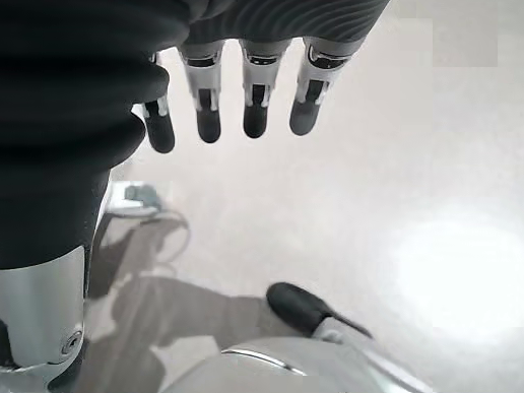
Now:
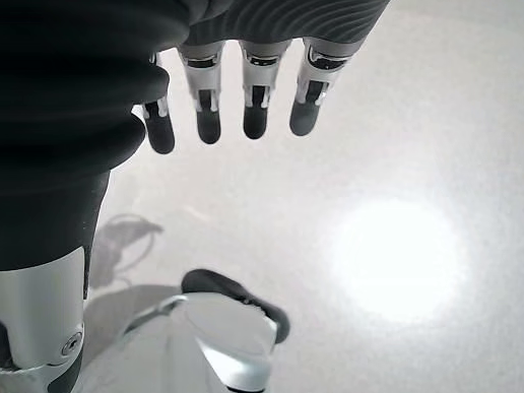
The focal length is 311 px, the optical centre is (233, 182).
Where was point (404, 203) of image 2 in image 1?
[491, 295]
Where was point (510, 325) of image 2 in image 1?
out of view
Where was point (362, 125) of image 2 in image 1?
[479, 202]
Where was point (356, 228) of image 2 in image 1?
[430, 298]
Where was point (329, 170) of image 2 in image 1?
[426, 231]
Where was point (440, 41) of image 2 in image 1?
out of view
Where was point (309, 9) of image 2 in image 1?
on the gripper
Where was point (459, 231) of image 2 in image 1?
out of view
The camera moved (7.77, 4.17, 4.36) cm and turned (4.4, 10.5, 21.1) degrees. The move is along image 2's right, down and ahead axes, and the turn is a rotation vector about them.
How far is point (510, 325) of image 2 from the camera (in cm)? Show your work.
In image 1: out of view, so can't triangulate
Depth by eye: about 46.0 cm
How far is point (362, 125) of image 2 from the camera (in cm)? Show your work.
In image 1: (479, 202)
Lens distortion: small
Corrected for the turn = (479, 202) rotated by (-4.4, -10.5, -21.1) degrees = (394, 152)
Shift in x = 394 - 362 = 32 px
Pixels from centre = 394 - 233 = 161 px
Depth = (focal length * move right - pixels from centre * move ahead) / shift = (311 * 7.77 - 161 * 4.36) / 32 = (2416.47 - 701.96) / 32 = 1714.51 / 32 = 53.6 cm
